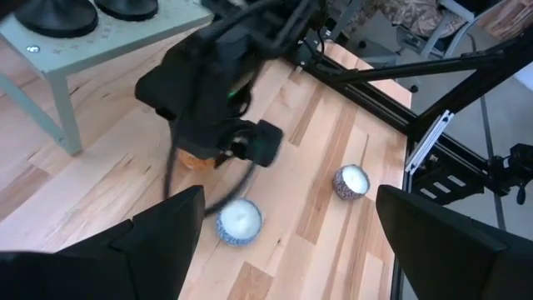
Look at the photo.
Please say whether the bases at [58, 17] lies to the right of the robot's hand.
No.

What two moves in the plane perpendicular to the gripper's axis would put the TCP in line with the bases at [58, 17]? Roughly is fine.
Left by 9 inches and up by 4 inches.

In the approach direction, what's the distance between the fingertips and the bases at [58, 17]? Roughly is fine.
8 inches.

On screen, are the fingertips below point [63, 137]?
Yes.

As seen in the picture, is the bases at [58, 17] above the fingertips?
Yes.

